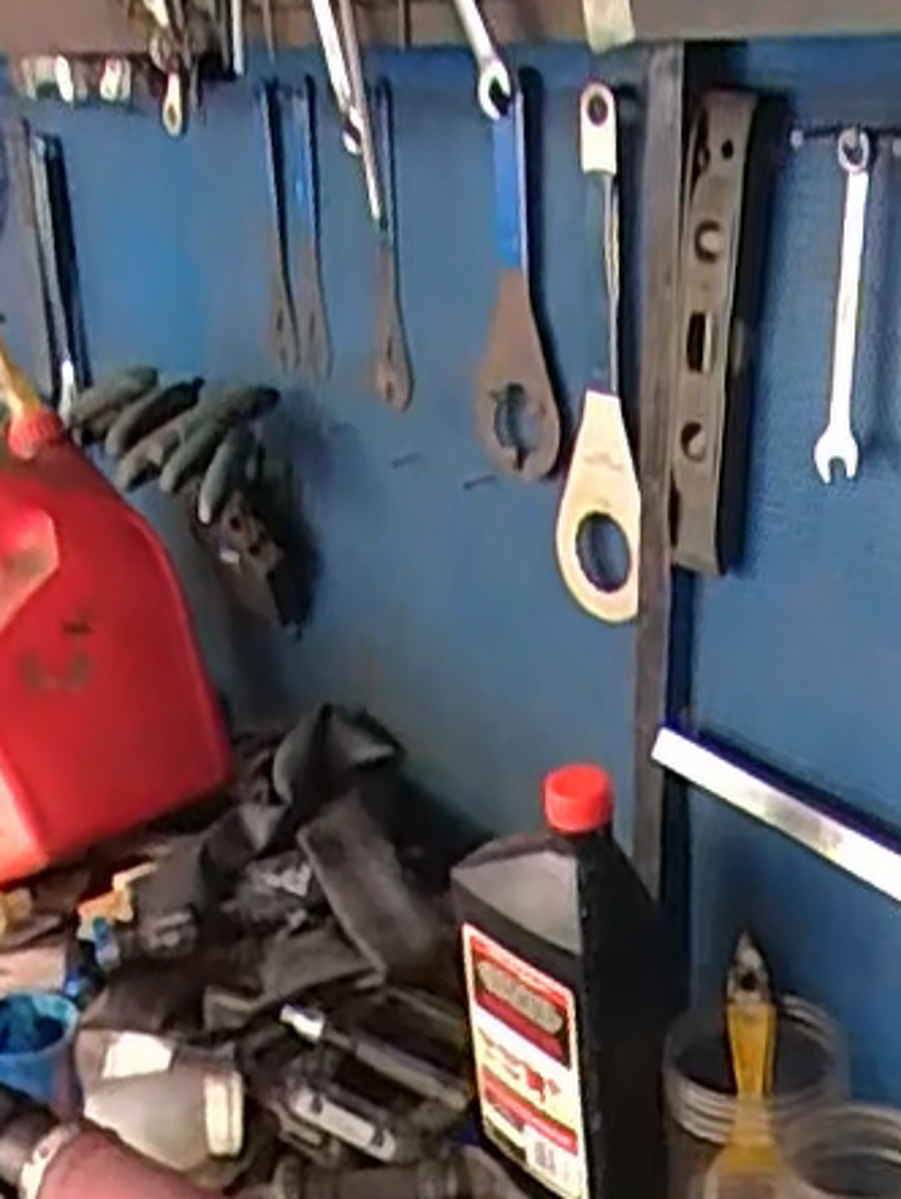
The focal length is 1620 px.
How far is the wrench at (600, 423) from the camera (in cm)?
82.6
